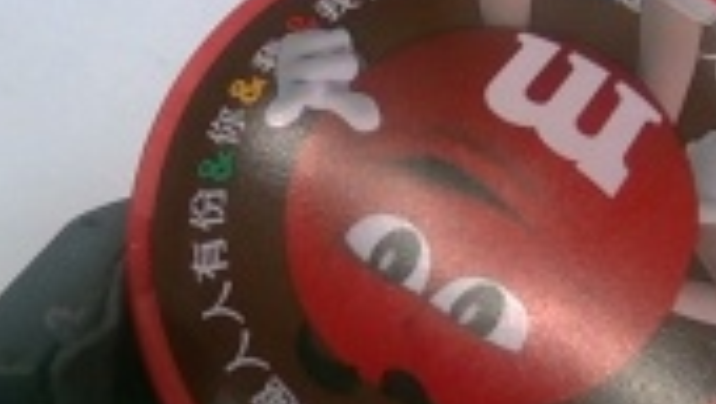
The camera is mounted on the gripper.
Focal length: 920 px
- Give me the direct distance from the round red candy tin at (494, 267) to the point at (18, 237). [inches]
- 7.6 inches.
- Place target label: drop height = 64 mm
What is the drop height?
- The drop height is 64 mm.
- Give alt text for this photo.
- Close-up of a round brown surface with a red rim, showing a red cartoon candy character and Chinese characters.
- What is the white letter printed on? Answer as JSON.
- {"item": "white letter m", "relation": "on", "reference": "red cartoon character"}
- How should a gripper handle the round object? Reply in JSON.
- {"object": "round object with a cartoon face", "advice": "Grip it gently by the rim and avoid scratching the printed surface."}
